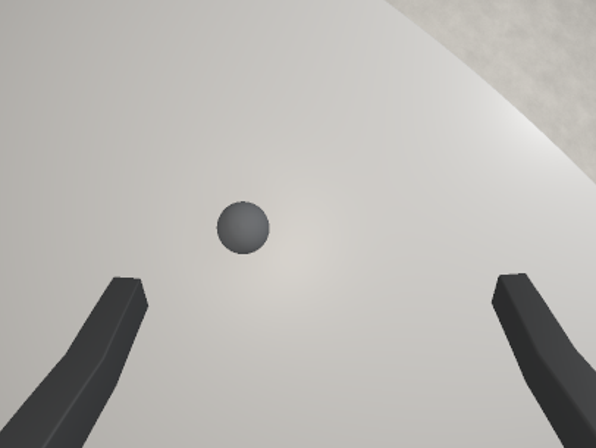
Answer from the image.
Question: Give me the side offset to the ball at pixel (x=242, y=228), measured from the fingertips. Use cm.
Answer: left by 5.4 cm

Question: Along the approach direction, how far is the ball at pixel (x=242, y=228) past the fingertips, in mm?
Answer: approx. 178 mm

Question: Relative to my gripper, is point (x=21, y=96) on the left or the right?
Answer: left

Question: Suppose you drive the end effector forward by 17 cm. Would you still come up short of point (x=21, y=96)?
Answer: yes

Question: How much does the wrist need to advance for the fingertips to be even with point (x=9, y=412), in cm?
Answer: approx. 9.3 cm

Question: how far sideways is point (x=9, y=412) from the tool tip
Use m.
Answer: left by 0.286 m

